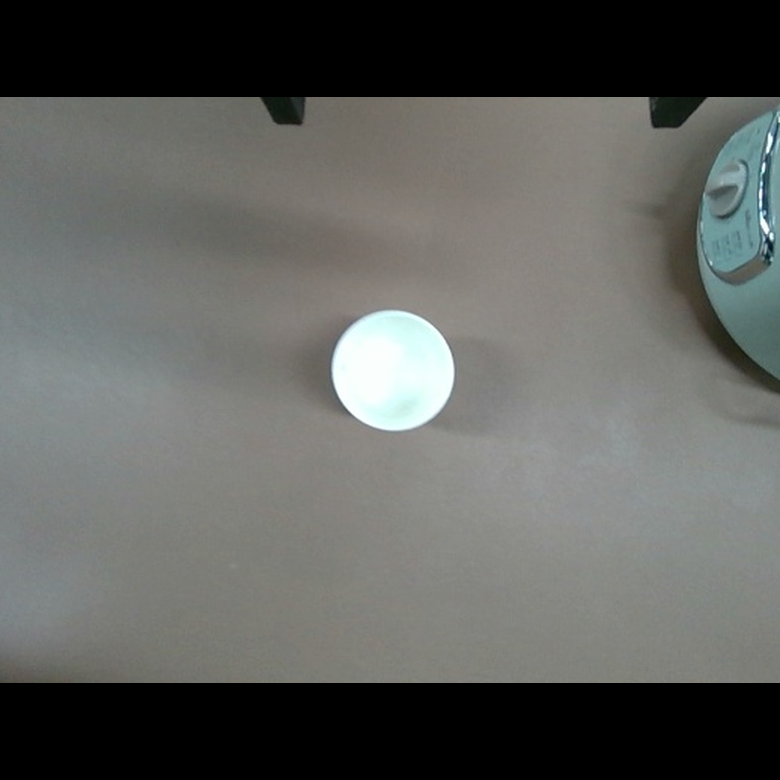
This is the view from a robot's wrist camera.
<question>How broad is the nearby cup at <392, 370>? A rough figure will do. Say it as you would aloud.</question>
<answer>eight centimetres</answer>
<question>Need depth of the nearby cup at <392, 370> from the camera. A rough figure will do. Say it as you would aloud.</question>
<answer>thirty-nine centimetres</answer>
